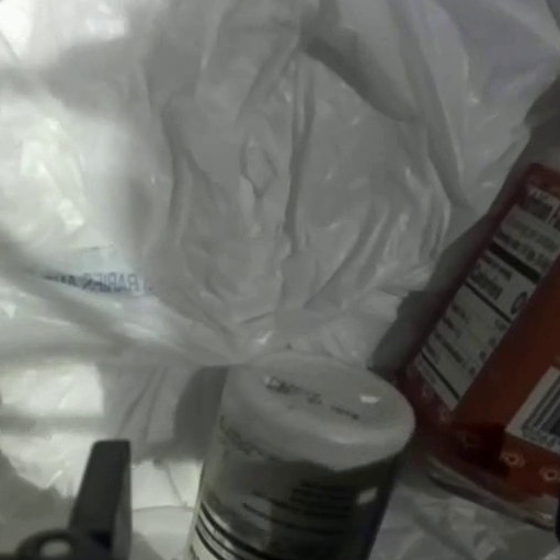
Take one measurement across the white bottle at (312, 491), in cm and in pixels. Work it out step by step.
Physical span ≈ 4.4 cm
Opposite edges: (205, 460), (383, 512)
Span in pixels = √((383 − 205)² + (512 − 460)²) = 185 px
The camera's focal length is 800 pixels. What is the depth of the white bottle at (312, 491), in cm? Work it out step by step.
Distance = focal length × physical span ÷ span in pixels = 800 × 4.4 ÷ 185 = 19.0 cm
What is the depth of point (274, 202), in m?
0.189
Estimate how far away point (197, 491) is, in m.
0.206
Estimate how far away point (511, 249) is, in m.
0.185
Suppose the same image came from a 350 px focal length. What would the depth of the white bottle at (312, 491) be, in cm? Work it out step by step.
Distance = focal length × physical span ÷ span in pixels = 350 × 4.4 ÷ 185 = 8.3 cm
